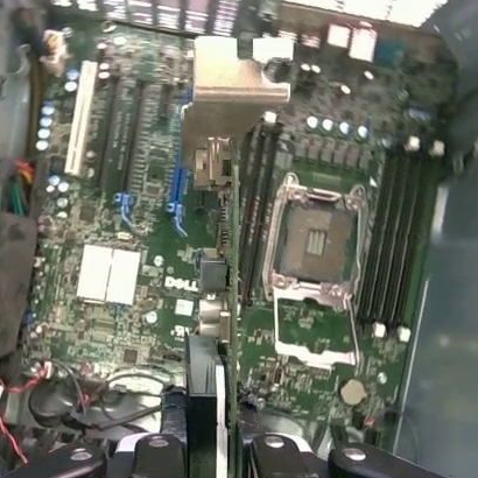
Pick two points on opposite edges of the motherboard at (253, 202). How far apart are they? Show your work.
Real size: about 31.3 cm
Edges: (38, 161), (427, 236)
Size in pixels = sqrt((427 - 38)^2 + (236 - 161)^2) = 396 px
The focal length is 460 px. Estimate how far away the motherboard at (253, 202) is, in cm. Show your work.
Distance = focal length * real size / size in pixels = 460 * 31.3 / 396 = 36.4 cm
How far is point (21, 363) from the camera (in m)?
0.364
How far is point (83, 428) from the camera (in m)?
0.332
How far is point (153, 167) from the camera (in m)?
0.361
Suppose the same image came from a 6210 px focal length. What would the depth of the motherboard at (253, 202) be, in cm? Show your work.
Distance = focal length * real size / size in pixels = 6210 * 31.3 / 396 = 490.8 cm
